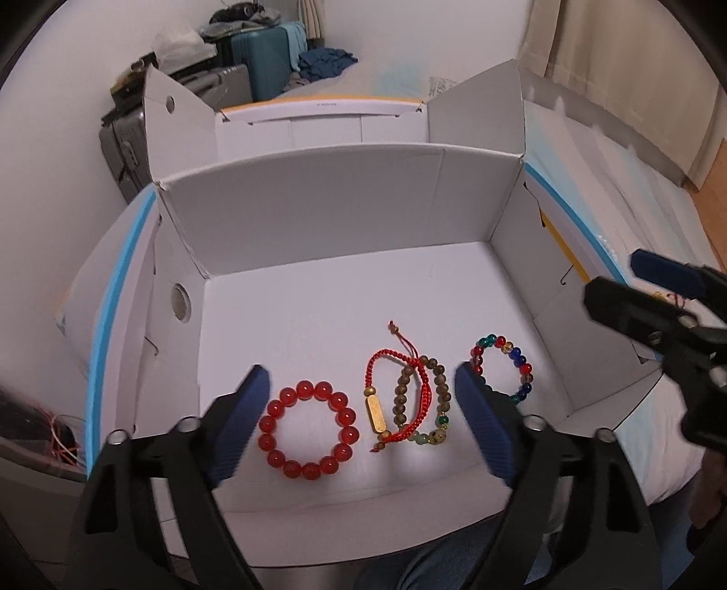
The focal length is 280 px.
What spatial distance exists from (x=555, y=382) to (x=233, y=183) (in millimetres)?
334

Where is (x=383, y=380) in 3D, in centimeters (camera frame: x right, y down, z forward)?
(1.8, 6.4, 21.3)

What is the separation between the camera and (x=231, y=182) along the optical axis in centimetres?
18.6

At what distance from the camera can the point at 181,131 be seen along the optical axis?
206mm

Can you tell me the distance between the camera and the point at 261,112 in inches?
13.19

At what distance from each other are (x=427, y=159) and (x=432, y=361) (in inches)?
6.62

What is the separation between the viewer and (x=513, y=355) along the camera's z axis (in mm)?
224

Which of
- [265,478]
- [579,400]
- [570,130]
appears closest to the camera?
[265,478]

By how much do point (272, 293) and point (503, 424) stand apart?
0.746ft

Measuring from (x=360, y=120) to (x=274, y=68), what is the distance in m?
0.673

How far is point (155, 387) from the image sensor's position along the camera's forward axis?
13.7 centimetres

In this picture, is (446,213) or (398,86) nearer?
(446,213)

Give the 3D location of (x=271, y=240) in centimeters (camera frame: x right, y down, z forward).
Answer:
(-8.2, -5.4, 24.5)

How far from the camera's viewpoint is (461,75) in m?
0.839

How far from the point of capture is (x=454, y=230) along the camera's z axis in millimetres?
285

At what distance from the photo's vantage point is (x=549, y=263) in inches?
8.58

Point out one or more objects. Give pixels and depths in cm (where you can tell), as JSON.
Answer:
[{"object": "red bead bracelet", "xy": [308, 430]}, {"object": "white cardboard box", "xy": [317, 217], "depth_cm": 23.7}, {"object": "red cord bracelet", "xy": [386, 362]}, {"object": "brown bead bracelet", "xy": [445, 396]}]

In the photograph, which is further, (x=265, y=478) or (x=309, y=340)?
(x=309, y=340)
